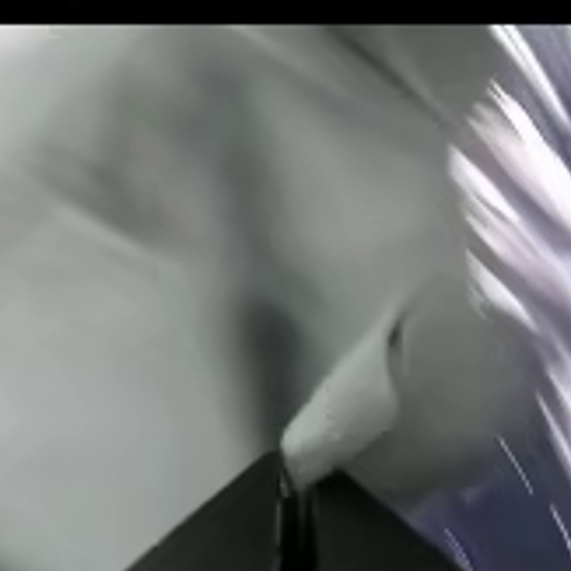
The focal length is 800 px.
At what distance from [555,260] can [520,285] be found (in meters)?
0.014

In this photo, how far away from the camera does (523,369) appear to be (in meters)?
0.278

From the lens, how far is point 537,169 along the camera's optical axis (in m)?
0.260

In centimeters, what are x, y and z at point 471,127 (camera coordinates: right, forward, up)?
(6.1, 27.2, 5.2)

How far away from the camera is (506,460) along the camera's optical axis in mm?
293

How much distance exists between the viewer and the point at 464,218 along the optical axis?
0.917ft

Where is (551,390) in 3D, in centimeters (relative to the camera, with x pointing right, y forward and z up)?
(9.2, 27.6, -3.6)

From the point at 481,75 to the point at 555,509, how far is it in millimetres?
153

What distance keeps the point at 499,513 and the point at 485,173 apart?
128 mm

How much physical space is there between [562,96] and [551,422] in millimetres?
109

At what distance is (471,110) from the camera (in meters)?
0.270

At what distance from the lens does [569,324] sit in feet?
0.880

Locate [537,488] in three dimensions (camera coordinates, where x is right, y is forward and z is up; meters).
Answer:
(0.092, 0.289, -0.074)

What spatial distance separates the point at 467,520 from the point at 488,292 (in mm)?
95

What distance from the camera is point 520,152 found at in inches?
10.36

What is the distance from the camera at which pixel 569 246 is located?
26.1 centimetres

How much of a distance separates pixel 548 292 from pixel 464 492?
89mm

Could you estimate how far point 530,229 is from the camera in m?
0.267
